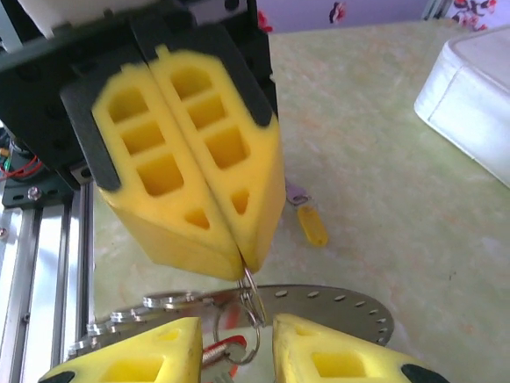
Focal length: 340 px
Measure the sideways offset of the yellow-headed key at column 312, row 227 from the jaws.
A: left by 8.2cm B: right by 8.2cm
B
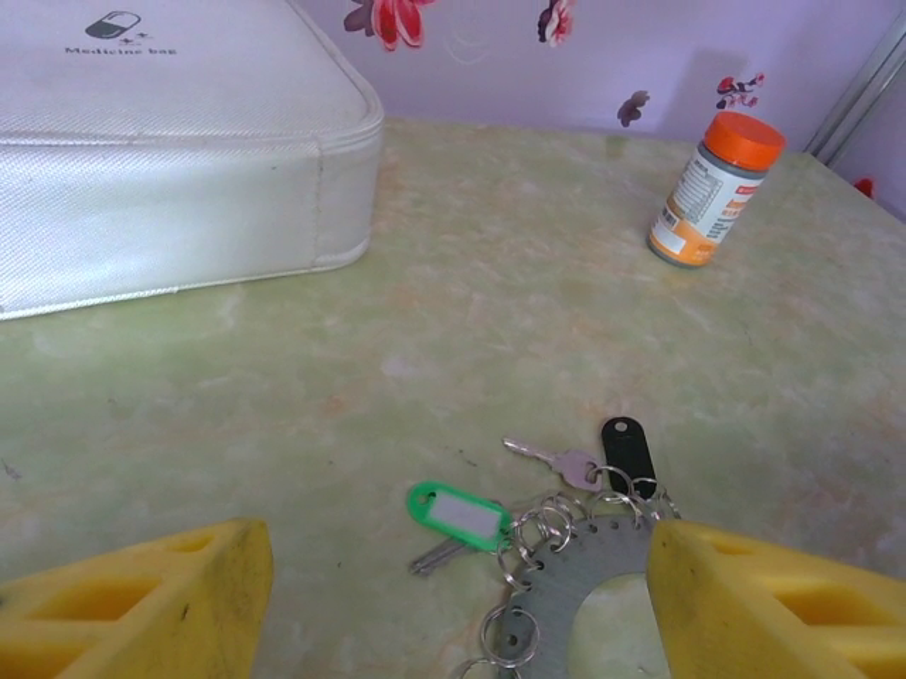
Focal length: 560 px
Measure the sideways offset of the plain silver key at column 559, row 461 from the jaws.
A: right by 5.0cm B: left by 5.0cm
A
